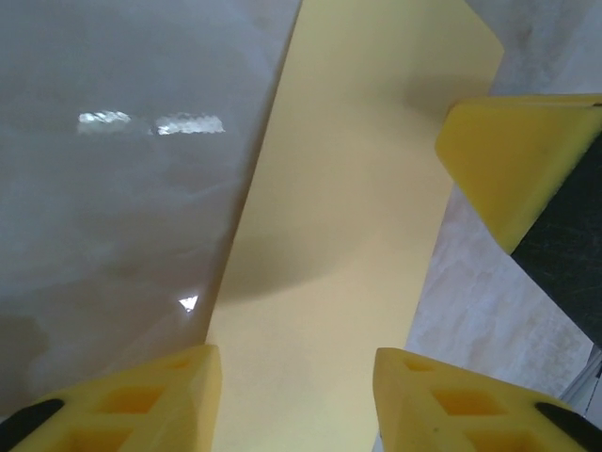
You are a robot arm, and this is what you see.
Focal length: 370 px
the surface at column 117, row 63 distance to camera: 6.9 cm
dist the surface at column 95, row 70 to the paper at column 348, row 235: 8.5 cm
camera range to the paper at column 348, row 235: 12.4 cm
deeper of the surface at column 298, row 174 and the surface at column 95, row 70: The surface at column 298, row 174
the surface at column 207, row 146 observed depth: 8.4 cm
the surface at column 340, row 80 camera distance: 10.2 cm
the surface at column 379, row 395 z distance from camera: 8.8 cm
